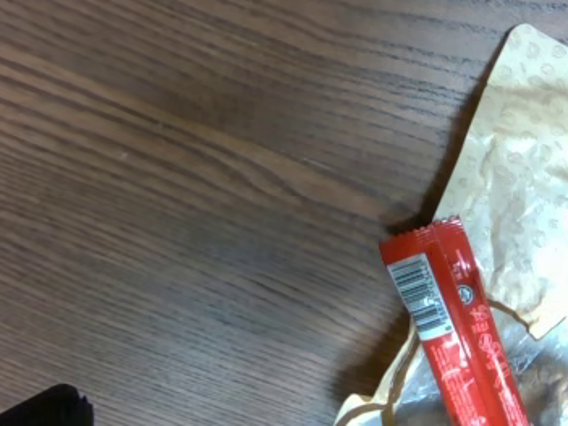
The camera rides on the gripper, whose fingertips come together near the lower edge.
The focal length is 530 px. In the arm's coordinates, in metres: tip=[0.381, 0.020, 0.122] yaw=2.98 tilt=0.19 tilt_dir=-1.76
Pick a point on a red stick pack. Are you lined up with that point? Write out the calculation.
Red stick pack: pixel (429, 259)
Where the gripper would land: (354, 231)
Error right in the picture ≈ 0.028 m
Error up in the picture ≈ -0.007 m
Picture right, in the arm's axes = (cos(yaw), sin(yaw)) = (cos(2.98), sin(2.98)) = (-0.987, 0.161)
Picture up, in the arm's axes = (-sin(yaw), cos(yaw)) = (-0.161, -0.987)
Move = error right × picture right + error up × picture up = 0.028 × (-0.987, 0.161) + (-0.007) × (-0.161, -0.987) = (-0.027, 0.011) m
Goal = tip + move = (0.381, 0.020) + (-0.027, 0.011) = (0.354, 0.031) m
Length of the move = √((-0.027)² + 0.011²) = 0.029 m
Lined up (within 0.02 m)? 0.029 ≥ 0.02, so no
